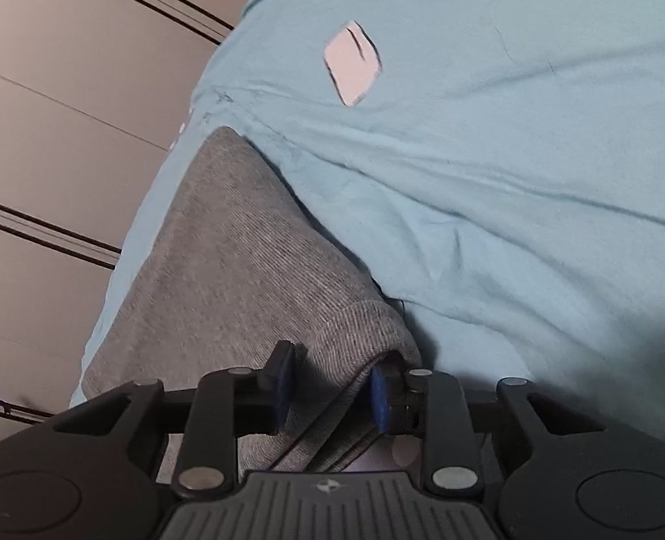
bed (x, y)	(553,120)
d(the surface at (373,14), the surface at (316,99))	74 mm
distance the surface at (491,101) to the surface at (634,305)	108 mm
